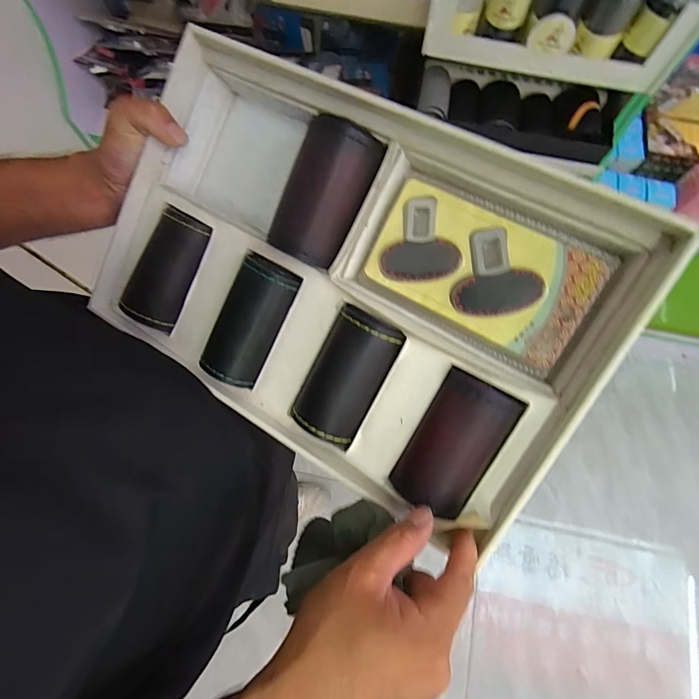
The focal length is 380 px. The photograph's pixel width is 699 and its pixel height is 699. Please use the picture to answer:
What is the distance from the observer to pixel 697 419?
131.3 cm

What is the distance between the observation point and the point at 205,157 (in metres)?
0.369

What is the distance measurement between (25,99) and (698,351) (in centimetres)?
210.4

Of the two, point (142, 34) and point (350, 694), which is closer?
point (350, 694)

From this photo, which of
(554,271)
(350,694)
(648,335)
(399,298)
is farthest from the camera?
(648,335)

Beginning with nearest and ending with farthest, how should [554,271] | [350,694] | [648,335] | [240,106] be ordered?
1. [350,694]
2. [554,271]
3. [240,106]
4. [648,335]

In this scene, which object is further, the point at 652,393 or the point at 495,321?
the point at 652,393

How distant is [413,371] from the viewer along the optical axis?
0.292m

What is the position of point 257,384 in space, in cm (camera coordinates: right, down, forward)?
(-8.0, 3.0, 33.7)

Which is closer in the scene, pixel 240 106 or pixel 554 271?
pixel 554 271

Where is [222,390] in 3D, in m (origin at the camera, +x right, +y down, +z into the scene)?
(-0.112, 0.035, 0.343)

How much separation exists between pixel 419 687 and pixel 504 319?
230 millimetres

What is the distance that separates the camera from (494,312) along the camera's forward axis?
0.285 metres

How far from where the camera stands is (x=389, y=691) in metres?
0.211

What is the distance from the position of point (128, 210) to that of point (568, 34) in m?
0.678

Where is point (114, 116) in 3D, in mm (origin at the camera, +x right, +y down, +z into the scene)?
(-194, -193, 314)

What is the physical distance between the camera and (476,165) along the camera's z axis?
0.872 feet

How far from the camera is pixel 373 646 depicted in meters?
0.214

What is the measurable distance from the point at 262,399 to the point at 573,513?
127.0 centimetres

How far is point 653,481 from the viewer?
1.270 m

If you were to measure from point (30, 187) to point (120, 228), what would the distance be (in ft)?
0.242

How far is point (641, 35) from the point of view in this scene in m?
0.552

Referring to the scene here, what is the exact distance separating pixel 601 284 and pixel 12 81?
1237 millimetres
